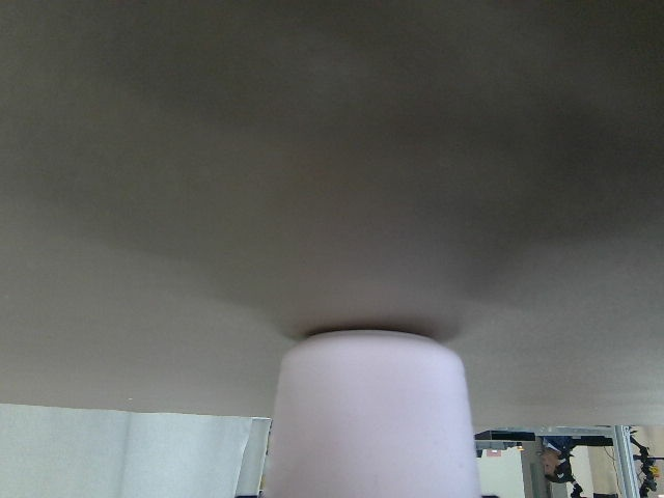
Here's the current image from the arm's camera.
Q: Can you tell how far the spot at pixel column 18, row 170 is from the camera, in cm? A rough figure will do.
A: 6 centimeters
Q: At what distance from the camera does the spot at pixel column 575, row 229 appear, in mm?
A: 73 millimeters
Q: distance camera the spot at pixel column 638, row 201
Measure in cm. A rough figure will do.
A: 6 centimeters
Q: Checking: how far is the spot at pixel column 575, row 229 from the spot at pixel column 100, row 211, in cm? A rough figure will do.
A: 7 centimeters
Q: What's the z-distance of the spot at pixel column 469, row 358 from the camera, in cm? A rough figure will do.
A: 18 centimeters
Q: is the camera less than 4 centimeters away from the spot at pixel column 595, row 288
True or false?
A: False
